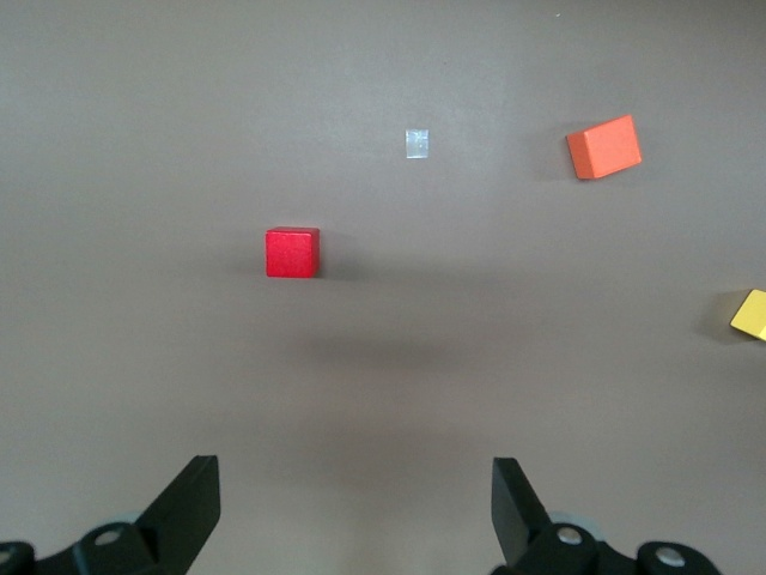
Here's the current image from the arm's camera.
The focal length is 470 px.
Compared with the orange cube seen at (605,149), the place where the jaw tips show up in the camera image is lower.
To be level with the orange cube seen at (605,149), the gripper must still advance 318 mm.
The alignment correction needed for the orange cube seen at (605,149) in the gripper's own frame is 230 mm right and 180 mm up.
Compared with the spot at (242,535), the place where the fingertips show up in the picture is higher.
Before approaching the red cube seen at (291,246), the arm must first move 91 mm left and 82 mm up.
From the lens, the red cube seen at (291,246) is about 490 mm away.
